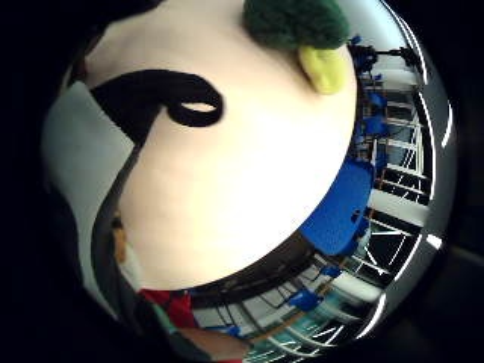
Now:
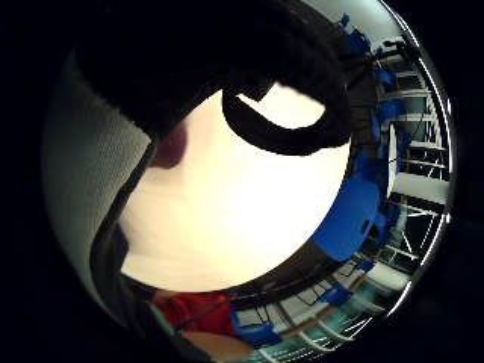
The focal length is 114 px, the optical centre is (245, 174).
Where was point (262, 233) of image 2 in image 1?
[285, 132]
